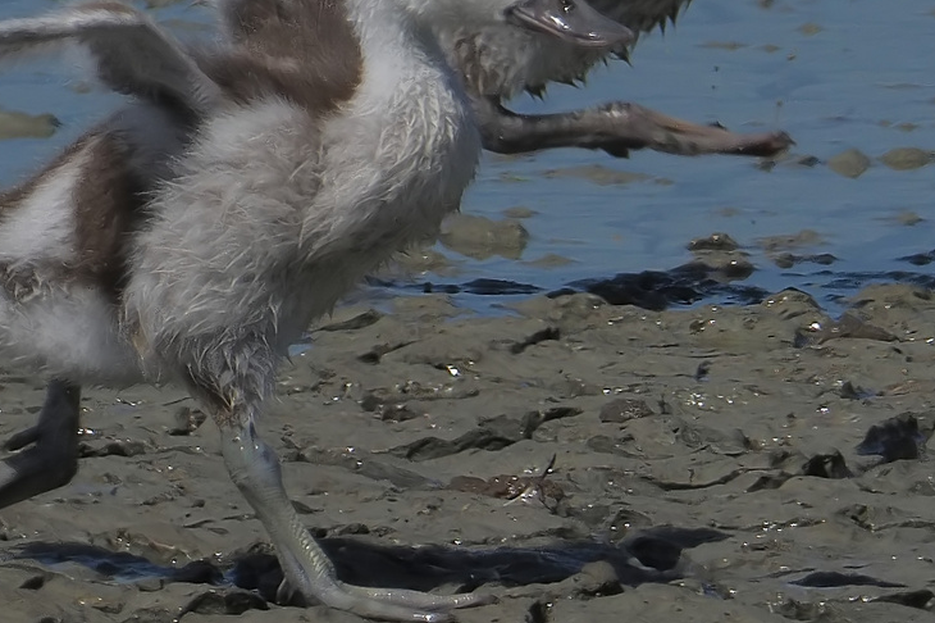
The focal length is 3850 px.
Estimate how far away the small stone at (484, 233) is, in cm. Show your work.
Edge pixels: (440, 232), (528, 241)
Real size ≈ 24.2 cm
Apparent size = sqrt((528 - 440)^2 + (241 - 232)^2) = 88 px
Distance from the camera = focal length * real size / apparent size = 3850 * 24.2 / 88 = 1058.8 cm
